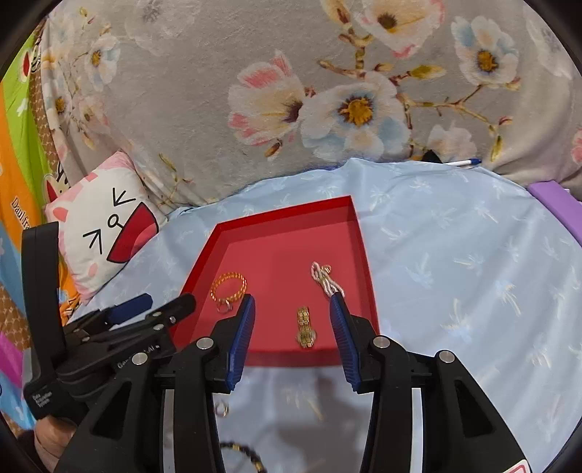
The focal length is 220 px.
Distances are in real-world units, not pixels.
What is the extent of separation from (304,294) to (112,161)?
0.695m

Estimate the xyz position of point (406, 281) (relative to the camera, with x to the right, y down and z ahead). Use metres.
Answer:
(0.138, 0.045, 0.247)

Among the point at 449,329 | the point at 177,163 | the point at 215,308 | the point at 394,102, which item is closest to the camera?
the point at 449,329

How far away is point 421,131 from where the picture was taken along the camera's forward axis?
1.193ft

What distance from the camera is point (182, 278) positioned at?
0.380 metres

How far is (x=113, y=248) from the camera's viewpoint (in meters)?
0.456

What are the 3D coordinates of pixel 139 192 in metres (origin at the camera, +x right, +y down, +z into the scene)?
(-0.446, -0.154, 0.537)

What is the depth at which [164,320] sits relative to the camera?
0.442 feet

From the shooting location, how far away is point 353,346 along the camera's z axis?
0.077 metres

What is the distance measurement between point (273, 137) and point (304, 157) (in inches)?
3.19

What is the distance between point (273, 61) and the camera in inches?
11.88

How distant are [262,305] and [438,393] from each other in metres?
0.251

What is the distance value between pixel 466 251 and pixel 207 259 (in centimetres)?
39.1

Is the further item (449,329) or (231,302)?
(231,302)

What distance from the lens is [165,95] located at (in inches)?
14.00

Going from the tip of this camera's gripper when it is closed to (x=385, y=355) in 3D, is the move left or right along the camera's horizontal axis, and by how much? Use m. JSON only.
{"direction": "right", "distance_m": 0.032}

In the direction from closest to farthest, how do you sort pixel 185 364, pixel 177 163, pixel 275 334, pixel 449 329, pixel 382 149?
1. pixel 185 364
2. pixel 449 329
3. pixel 275 334
4. pixel 382 149
5. pixel 177 163

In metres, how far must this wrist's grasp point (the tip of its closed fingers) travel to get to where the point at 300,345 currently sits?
0.121

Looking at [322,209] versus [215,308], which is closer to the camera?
[215,308]

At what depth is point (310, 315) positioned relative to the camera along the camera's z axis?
254 mm

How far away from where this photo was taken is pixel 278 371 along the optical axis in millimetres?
209

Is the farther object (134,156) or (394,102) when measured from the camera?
(134,156)

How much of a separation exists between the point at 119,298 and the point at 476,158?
0.864 meters

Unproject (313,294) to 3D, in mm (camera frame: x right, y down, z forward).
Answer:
(26, 62, 275)

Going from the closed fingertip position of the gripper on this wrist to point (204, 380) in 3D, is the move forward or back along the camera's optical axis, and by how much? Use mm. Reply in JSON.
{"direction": "back", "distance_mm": 70}

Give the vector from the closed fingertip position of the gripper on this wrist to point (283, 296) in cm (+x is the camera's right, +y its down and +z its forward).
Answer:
(-1.3, 3.0, 15.8)

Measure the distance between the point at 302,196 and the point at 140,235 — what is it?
444 mm
